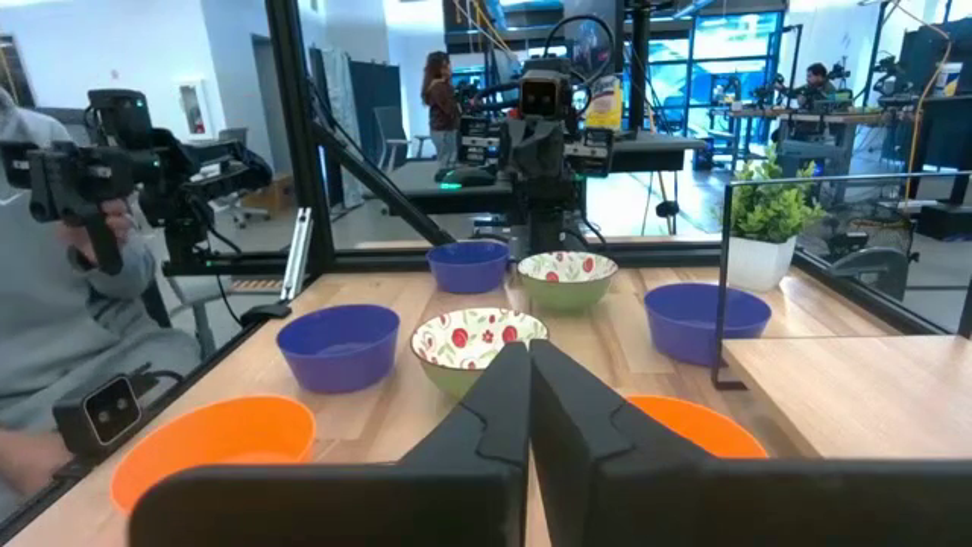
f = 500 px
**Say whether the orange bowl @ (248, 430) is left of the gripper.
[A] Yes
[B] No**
A

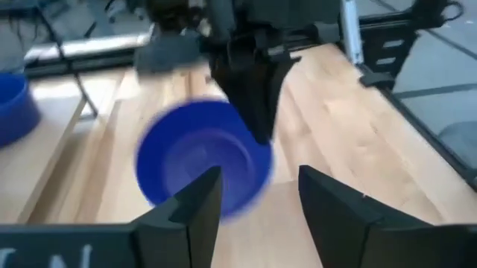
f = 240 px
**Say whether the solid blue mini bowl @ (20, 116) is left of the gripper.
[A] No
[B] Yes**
B

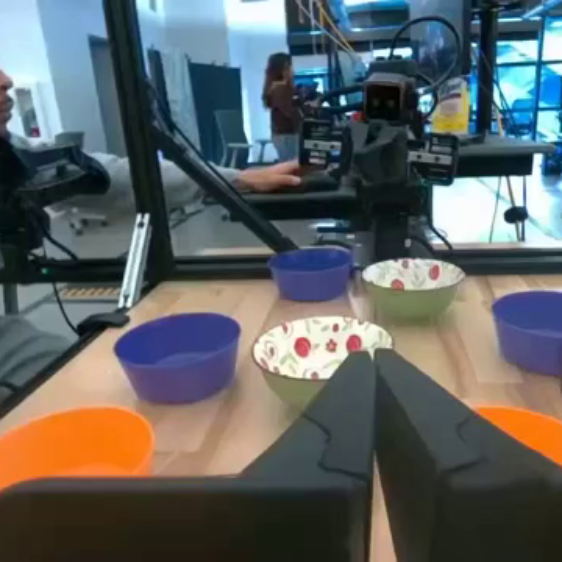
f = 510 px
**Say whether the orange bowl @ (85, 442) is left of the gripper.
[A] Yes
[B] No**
A

